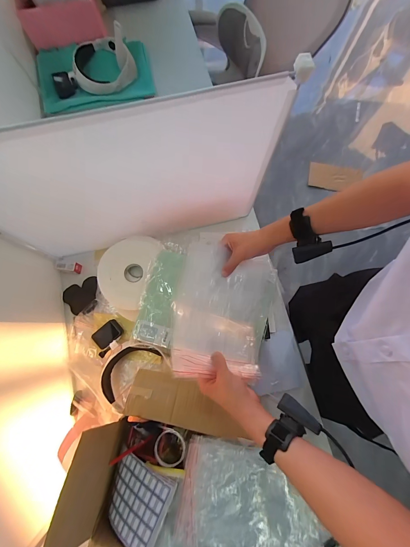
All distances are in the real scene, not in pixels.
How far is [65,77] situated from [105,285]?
0.756 m

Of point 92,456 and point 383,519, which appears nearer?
point 383,519

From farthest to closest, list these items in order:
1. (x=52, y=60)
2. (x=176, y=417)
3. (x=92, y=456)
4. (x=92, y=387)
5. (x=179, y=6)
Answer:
(x=179, y=6) → (x=52, y=60) → (x=92, y=387) → (x=176, y=417) → (x=92, y=456)

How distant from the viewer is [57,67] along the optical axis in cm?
87.7

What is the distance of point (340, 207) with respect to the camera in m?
0.445

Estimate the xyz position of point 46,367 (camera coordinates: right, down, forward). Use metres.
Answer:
(-0.362, 0.214, 0.585)

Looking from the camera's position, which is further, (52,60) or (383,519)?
(52,60)

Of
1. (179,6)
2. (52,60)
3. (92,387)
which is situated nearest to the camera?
(92,387)

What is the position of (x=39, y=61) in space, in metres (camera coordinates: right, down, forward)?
(-0.567, -0.723, 0.878)

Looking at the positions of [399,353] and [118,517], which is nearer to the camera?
[399,353]

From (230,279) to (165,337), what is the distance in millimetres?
223

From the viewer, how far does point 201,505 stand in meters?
0.464

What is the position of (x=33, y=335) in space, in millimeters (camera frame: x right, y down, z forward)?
(-376, 137, 565)

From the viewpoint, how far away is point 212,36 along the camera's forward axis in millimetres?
1147

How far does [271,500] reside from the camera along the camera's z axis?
489 millimetres

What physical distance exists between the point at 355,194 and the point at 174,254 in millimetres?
424

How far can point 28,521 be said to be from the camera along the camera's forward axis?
455 mm

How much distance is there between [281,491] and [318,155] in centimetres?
177.4

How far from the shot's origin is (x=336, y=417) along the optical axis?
0.691 m

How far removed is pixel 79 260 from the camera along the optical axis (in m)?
0.732

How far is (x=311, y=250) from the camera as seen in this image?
19.22 inches

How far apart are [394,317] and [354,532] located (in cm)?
25.1

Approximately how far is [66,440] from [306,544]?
531 mm
